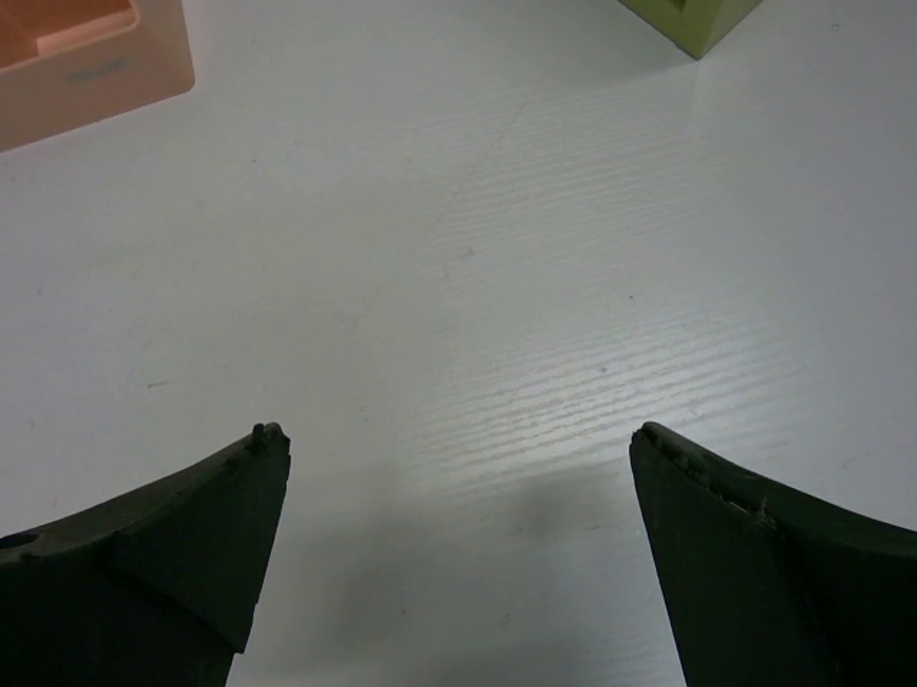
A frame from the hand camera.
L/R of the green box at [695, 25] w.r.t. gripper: Right
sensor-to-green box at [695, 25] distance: 0.238 metres
